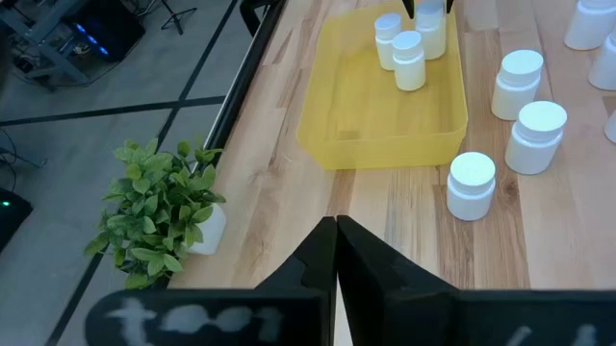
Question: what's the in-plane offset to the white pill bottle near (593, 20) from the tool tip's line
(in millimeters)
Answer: Right: 305 mm, up: 101 mm

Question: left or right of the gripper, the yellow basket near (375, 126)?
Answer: Right

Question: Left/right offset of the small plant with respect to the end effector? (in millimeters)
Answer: Left: 163 mm

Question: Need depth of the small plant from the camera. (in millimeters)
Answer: 322 mm

